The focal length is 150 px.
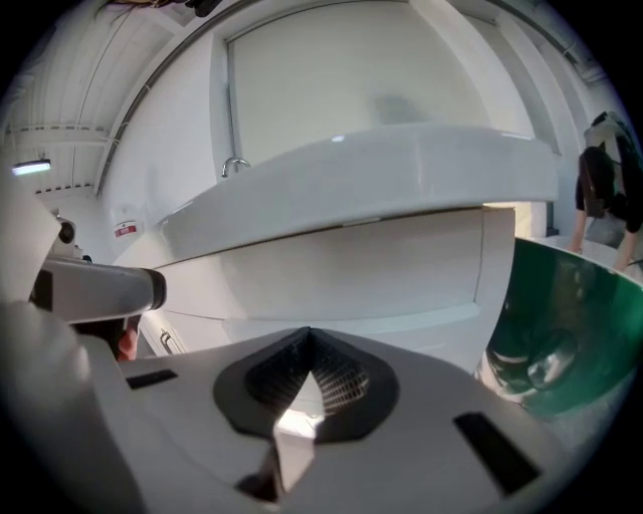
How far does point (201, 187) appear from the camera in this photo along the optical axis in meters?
0.607

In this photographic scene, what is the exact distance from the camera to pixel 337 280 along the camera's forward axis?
129 millimetres

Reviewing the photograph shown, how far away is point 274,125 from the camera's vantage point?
0.599 meters

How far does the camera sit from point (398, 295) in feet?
0.402

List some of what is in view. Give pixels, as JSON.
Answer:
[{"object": "drawer", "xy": [352, 266]}]

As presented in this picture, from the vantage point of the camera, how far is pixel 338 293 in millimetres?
132

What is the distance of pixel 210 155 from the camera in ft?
1.814

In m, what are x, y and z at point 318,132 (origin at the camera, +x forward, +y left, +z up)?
(0.581, -0.001, 0.565)

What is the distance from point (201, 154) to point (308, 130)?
546mm

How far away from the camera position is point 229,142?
0.637 meters

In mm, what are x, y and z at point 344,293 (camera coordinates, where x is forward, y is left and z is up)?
(131, -23, -34)

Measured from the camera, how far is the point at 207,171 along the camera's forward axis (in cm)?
57.8
